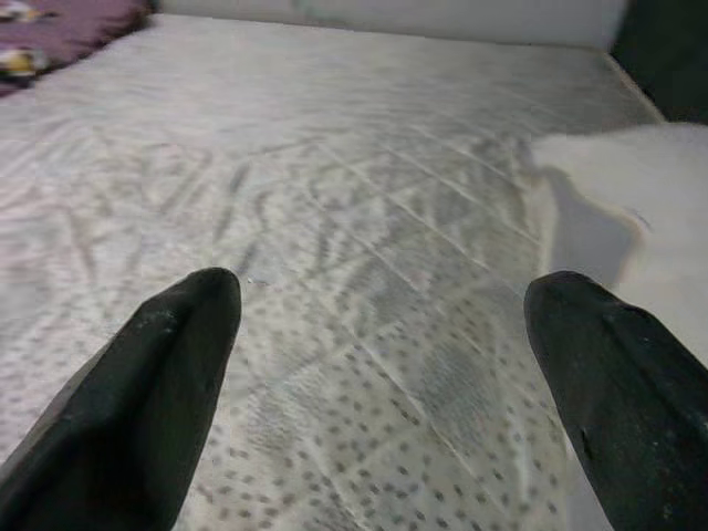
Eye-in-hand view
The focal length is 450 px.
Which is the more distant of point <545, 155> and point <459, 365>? Point <545, 155>.
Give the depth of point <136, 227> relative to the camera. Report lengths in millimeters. Around 561 mm.
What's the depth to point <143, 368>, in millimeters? Around 62 mm.
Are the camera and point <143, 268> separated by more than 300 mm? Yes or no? Yes.
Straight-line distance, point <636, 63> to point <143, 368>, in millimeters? Around 1210 mm.
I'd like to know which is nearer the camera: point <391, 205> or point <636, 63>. Point <391, 205>.
